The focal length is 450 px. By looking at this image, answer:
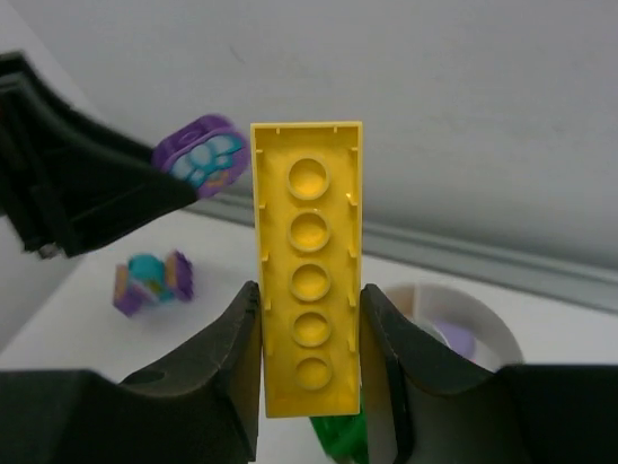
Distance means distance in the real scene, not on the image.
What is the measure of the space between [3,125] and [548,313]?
1.354 ft

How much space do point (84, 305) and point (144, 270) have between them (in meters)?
0.16

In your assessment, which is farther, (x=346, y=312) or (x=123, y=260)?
(x=123, y=260)

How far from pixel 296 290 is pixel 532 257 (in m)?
0.38

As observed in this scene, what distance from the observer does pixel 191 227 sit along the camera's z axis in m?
0.64

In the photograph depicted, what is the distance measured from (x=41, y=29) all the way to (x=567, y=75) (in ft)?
2.21

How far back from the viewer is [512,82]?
1.093 feet

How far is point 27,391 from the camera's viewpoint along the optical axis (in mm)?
34

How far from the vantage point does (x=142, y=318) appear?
55.3 centimetres

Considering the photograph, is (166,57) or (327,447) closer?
(327,447)

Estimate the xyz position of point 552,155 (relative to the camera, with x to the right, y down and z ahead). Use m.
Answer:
(0.204, -0.064, 0.364)

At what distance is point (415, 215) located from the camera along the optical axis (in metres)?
0.52

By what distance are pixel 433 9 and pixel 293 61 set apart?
15.4 cm

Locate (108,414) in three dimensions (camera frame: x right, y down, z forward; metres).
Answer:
(-0.019, 0.018, 0.043)

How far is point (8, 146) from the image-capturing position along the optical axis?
0.22 meters

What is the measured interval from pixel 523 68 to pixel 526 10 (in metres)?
0.04

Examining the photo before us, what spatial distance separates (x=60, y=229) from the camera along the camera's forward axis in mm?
249

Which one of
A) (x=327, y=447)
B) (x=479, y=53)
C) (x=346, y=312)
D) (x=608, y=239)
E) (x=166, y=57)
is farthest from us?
(x=166, y=57)

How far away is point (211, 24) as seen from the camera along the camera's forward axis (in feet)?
1.48

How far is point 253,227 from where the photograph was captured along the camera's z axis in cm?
61.0

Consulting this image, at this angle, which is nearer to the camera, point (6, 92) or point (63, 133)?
point (6, 92)

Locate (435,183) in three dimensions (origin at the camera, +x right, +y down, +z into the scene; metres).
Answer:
(0.133, -0.051, 0.463)

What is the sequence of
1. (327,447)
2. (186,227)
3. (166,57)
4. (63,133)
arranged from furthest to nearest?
(186,227), (166,57), (327,447), (63,133)
